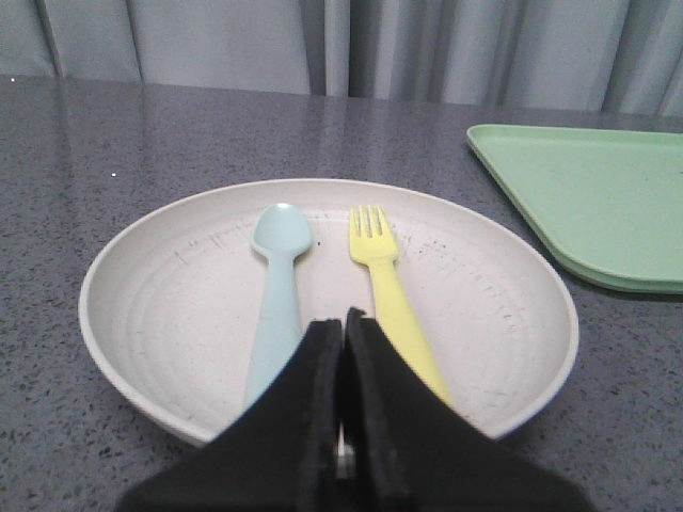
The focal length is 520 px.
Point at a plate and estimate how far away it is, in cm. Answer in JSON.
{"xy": [160, 308], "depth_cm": 23.1}
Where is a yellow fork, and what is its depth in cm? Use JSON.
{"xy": [386, 289], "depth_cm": 24.4}
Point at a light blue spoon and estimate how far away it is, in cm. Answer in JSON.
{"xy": [275, 289], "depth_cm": 23.6}
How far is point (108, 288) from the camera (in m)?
0.216
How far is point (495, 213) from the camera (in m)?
0.358
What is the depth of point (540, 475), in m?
0.062
